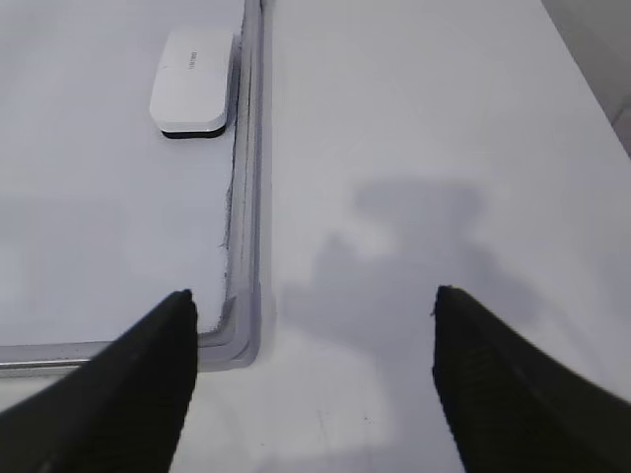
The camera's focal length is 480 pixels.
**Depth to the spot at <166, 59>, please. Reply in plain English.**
Approximately 42.7 cm.

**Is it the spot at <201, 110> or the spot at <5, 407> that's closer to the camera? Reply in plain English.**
The closer one is the spot at <5, 407>.

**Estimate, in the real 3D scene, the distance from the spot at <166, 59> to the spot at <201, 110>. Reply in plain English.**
Best guess: 7.1 cm.

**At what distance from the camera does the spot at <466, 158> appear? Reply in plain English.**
40.8 cm from the camera.

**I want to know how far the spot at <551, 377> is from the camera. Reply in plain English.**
That's 8.0 cm.

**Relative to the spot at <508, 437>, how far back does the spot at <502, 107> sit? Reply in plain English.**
Around 36.0 cm, I think.

